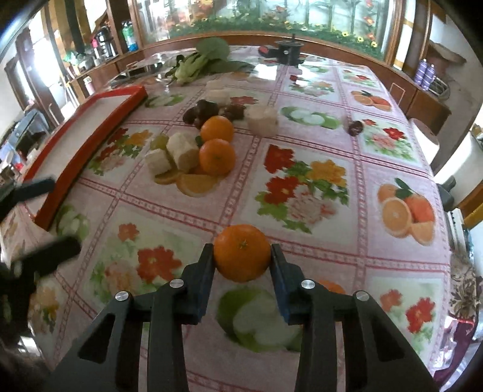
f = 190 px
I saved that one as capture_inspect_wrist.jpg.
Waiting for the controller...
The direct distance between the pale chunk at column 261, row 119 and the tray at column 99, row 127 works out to 23.2 cm.
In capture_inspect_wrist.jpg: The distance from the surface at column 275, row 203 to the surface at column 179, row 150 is 10.3 cm.
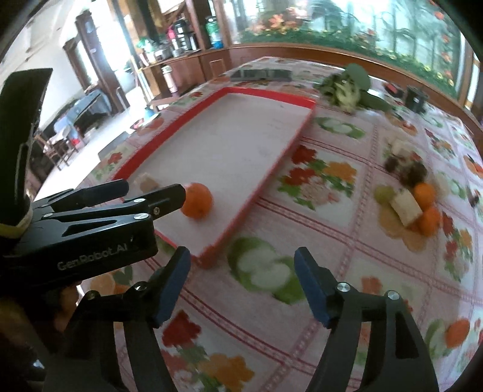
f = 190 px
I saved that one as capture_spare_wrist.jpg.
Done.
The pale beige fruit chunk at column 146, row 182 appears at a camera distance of 21.8 cm.
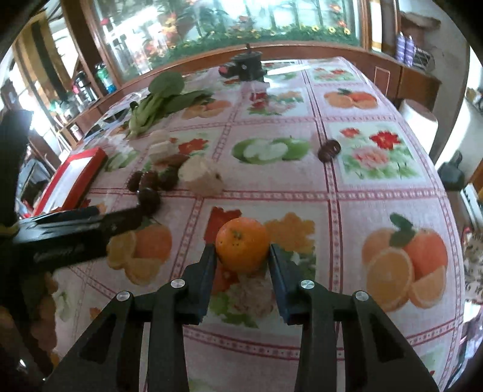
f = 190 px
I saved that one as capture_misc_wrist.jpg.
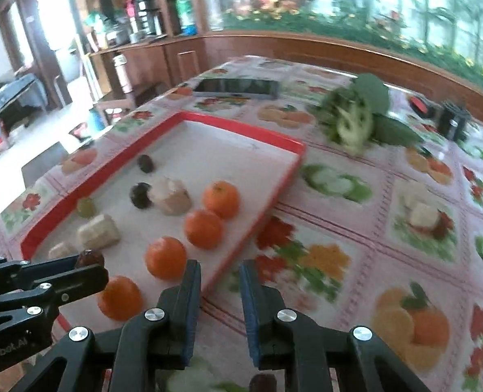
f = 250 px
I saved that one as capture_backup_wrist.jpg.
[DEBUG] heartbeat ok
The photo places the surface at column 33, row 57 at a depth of 216.3 cm.
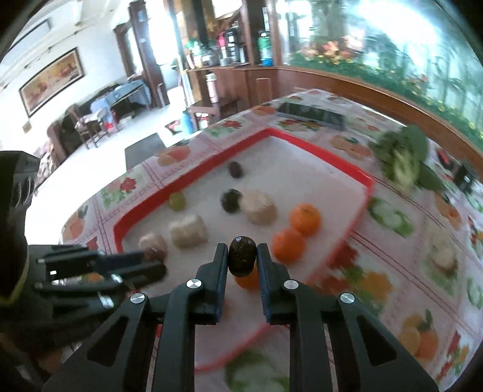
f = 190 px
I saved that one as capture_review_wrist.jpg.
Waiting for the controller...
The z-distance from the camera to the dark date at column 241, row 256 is 11.3 cm.
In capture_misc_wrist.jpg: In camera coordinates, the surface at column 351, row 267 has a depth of 10.7 cm.
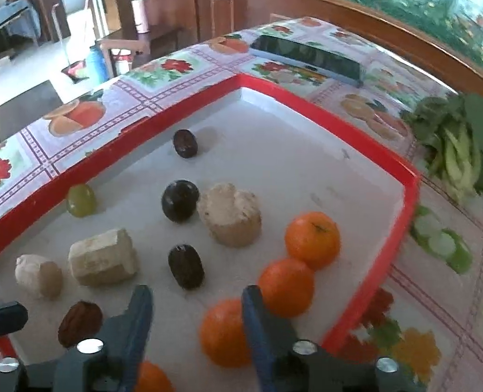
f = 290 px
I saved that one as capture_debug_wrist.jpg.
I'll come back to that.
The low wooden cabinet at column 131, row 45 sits 118.6 cm from the camera.
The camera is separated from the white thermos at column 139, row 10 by 110.0 cm.
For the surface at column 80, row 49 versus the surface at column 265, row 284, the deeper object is the surface at column 80, row 49.
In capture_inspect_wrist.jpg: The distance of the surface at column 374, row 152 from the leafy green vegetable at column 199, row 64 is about 35.1 cm.
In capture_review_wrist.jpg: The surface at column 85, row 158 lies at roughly 229.9 cm from the camera.
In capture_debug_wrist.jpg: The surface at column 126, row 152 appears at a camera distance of 21.6 cm.
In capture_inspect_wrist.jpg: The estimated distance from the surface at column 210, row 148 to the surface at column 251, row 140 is 6.3 cm.
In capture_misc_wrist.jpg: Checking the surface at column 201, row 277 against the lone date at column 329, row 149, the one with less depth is the surface at column 201, row 277.
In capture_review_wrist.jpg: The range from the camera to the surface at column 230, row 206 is 21.9 cm.
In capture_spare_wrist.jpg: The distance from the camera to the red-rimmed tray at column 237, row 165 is 23.3 cm.
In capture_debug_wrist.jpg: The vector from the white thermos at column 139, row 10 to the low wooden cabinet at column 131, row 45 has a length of 19.4 cm.
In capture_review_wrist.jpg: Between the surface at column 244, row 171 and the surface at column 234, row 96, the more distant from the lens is the surface at column 234, row 96.
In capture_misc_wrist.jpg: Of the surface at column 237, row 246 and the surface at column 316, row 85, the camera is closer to the surface at column 237, row 246.
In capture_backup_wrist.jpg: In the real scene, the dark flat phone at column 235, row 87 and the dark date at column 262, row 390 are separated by 47.4 cm, point to point.
